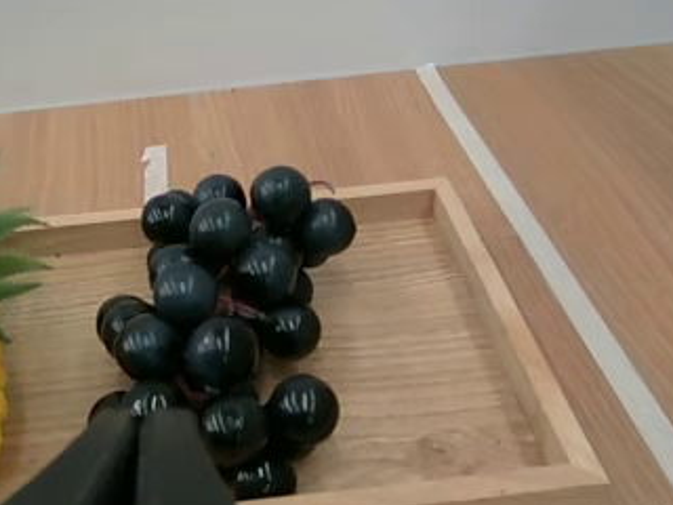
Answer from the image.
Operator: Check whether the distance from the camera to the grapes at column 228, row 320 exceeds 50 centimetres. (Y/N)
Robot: N
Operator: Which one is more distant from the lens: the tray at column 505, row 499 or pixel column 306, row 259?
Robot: pixel column 306, row 259
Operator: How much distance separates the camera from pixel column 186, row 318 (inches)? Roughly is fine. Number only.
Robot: 10
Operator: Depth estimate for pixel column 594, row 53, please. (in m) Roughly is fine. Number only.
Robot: 0.51
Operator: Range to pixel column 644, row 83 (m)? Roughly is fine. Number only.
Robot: 0.48
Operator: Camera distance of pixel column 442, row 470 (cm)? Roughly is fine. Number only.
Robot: 26
